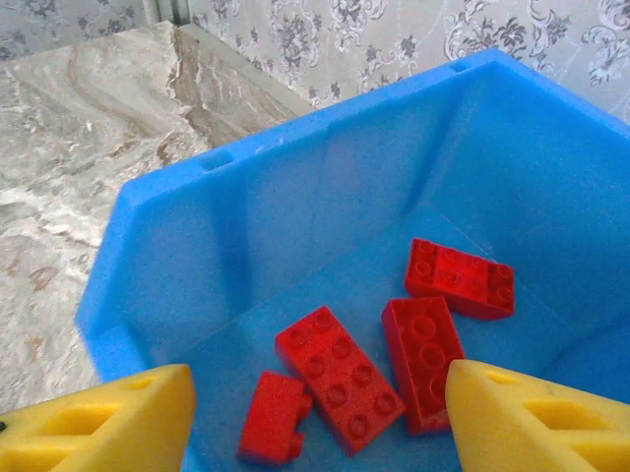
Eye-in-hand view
- Distance from camera to the bin near (246, 217): does it exceed 38 centimetres?
- no
- How long would a straight line from the spot at (169, 147) to the bin near (246, 217) be (centimeters)? Round it. Reply in plain English.
- Roughly 18 centimetres in a straight line.
- Identify whichever of the spot at (559, 402) and the spot at (543, 172) lies farther from the camera. Reply in plain English.
- The spot at (543, 172) is further.
- Can you tell me whether the spot at (603, 324) or the spot at (22, 228) is closer to the camera? Reply in plain English.
- The spot at (603, 324) is the nearer one.
- Please determine how far apart the spot at (476, 355) and the spot at (543, 172) are. Give it in centimeters. Round it. Reply in plain English.
- Just about 11 centimetres.
